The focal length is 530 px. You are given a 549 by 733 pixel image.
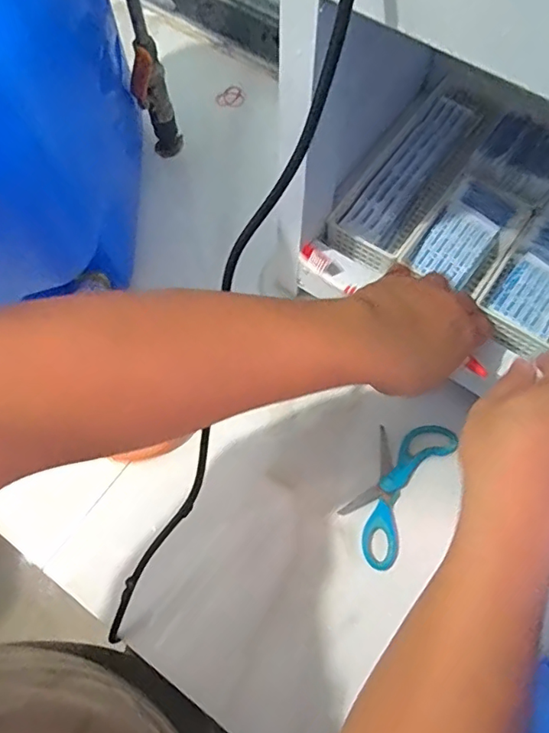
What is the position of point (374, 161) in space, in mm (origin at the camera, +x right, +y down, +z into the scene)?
(98, -200, 520)

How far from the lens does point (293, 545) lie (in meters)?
0.47

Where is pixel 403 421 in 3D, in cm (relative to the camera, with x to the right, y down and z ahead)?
(12.4, 5.3, 51.0)

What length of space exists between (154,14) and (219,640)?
2.507 ft

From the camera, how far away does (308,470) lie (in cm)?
49.7

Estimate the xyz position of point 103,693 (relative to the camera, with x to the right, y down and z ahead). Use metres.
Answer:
(-0.114, 0.218, 0.355)

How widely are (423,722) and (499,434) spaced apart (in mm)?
165

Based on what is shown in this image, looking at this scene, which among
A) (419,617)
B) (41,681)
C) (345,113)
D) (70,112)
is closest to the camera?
(419,617)

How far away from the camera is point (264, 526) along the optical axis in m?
0.48

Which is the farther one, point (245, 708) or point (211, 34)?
point (211, 34)

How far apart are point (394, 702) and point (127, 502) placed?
29.1 centimetres

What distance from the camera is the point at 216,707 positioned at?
1.368 ft

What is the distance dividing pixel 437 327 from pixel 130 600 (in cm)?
33.9

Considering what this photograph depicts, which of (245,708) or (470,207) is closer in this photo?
(245,708)

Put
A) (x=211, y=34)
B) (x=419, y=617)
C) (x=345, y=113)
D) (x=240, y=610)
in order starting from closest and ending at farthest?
(x=419, y=617)
(x=240, y=610)
(x=345, y=113)
(x=211, y=34)

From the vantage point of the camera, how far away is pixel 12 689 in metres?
0.33

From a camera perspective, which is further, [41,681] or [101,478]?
[101,478]

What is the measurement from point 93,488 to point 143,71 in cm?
39.1

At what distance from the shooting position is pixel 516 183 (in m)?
0.49

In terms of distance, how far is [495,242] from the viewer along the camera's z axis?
482mm

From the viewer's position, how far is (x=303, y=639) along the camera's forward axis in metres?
0.43

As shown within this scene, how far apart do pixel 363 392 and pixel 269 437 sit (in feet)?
0.33

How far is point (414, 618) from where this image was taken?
0.31 m
